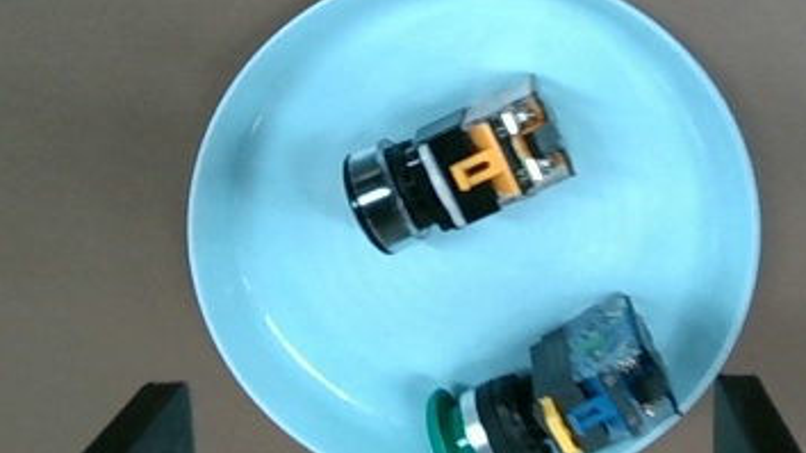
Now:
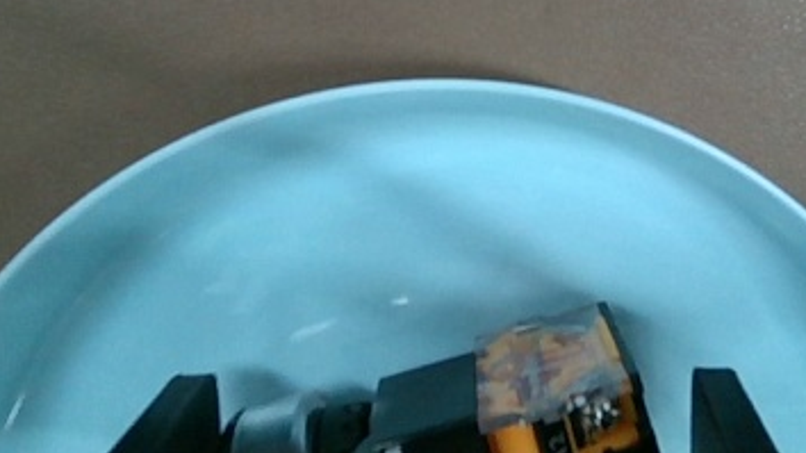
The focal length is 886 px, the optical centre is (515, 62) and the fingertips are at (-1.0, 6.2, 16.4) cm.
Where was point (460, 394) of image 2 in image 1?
[455, 120]
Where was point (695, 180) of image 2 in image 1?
out of view
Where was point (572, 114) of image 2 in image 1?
out of view
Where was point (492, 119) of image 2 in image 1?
out of view
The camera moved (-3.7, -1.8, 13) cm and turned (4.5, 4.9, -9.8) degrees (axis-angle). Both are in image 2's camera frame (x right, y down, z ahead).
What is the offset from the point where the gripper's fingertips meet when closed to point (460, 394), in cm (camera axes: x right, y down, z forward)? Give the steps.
Match in image 1: (455, 120)
Lens distortion: small
With the camera's turn undone = (455, 120) rotated by (-4.5, -4.9, 9.8) degrees = (363, 173)
Disparity in y = 173 - 394 = -221 px
Pixels from centre = 173 - 62 = 111 px
Depth = (focal length * move down - pixels from centre * move ahead) / disparity = (886 * (-1.8) - 111 * 13) / (-221) = (-1594.8 - 1443) / (-221) = -3037.8 / (-221) = 13.7 cm
Right of the camera = (x - centre x) * depth / focal length = (460 - 515) * 13.7 / 886 = -0.9 cm
Down from the camera = (y - centre y) * depth / focal length = (394 - 62) * 13.7 / 886 = 5.1 cm
Offset = (right, down, depth) - fingertips = (-0.9, 5.1, 13.7) - (-1.0, 6.2, 16.4) = (0.1, -1.1, -2.7) cm
Between the fingers? maybe
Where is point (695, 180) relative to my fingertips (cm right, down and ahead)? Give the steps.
Match in image 1: out of view, so can't triangulate
Estimated depth ~ 15.6 cm
Right of the camera = (x - centre x) * depth / focal length = (695 - 515) * 15.6 / 886 = 3.2 cm
Down from the camera = (y - centre y) * depth / focal length = (180 - 62) * 15.6 / 886 = 2.1 cm
Offset = (right, down, depth) - fingertips = (3.2, 2.1, 15.6) - (-1.0, 6.2, 16.4) = (4.2, -4.1, -0.8) cm
Between the fingers? no
